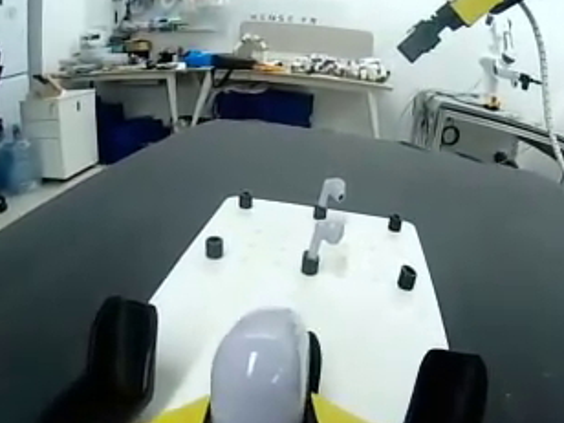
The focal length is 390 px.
**Distance of the pale grey rounded earbud case @ column 262, row 370 from the lens? No need to be exact.**
0.09 m

**Distance of the spot at column 427, row 11 from the lens? No need to be exact.**
2.58 m

**Distance of the spot at column 361, row 46 from the lens? No need to be exact.**
2.78 m

**Distance of the spot at column 116, row 224 from the lens? No need to be exact.**
0.29 m

**Distance of the spot at column 299, row 262 from the lens? No need to be exact.**
0.24 m

